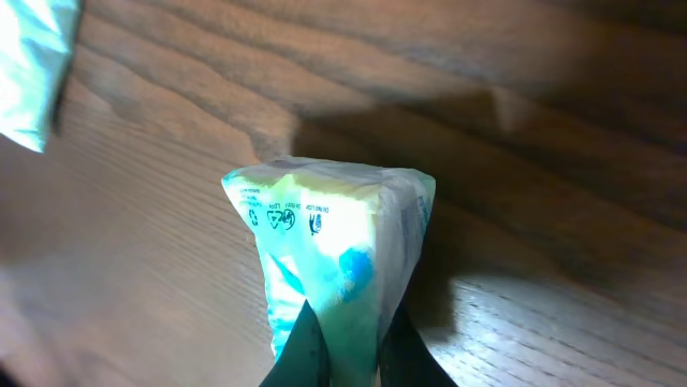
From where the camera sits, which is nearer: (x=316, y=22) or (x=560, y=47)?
(x=560, y=47)

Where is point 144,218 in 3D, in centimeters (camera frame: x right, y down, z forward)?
(-9.3, 1.3, 16.4)

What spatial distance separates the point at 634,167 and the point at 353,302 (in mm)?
63

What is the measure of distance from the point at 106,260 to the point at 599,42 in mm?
235

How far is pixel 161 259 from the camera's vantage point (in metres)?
0.167

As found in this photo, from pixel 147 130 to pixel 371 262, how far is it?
0.120 metres

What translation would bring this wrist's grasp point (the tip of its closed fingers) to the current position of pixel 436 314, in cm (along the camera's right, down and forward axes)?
(2.8, 0.1, 0.7)

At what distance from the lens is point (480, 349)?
9.8cm

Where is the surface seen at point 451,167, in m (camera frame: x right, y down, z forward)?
(0.028, -0.006, 0.087)

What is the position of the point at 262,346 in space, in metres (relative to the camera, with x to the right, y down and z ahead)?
(-0.033, 0.066, 0.149)

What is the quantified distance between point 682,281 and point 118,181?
20.1 centimetres

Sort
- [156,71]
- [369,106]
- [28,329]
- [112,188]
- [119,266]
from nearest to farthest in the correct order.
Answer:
[369,106] → [156,71] → [112,188] → [119,266] → [28,329]

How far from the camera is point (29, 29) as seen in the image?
13.1 centimetres

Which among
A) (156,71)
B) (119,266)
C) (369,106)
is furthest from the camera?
(119,266)

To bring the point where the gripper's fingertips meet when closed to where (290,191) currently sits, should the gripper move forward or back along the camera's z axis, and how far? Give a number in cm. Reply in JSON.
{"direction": "back", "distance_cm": 1.9}

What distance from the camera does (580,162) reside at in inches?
2.89

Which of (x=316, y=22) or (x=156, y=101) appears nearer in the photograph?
(x=316, y=22)

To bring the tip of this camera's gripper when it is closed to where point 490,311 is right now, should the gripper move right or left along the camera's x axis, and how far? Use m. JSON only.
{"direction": "right", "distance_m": 0.041}

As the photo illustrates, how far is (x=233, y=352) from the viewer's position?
16.2 cm

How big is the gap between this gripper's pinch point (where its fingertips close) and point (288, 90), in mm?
67

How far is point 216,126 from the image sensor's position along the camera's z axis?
4.81 inches

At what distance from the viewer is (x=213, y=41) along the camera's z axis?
0.112 m

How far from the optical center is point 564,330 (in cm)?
8.6

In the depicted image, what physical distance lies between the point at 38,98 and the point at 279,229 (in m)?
0.150

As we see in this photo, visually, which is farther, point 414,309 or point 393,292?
point 414,309

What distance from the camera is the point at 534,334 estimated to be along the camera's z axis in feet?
0.294

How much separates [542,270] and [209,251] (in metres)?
0.122
